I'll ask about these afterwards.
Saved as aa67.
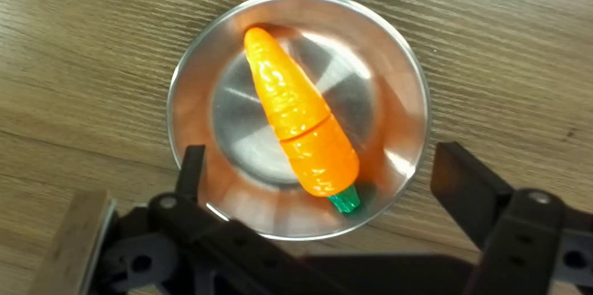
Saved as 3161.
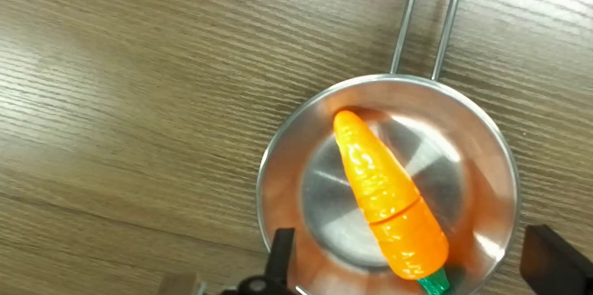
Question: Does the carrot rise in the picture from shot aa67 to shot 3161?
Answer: No.

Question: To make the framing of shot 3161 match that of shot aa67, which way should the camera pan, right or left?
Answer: Right.

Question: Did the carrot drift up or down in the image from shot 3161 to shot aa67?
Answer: Up.

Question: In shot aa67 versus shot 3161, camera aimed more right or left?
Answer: Right.

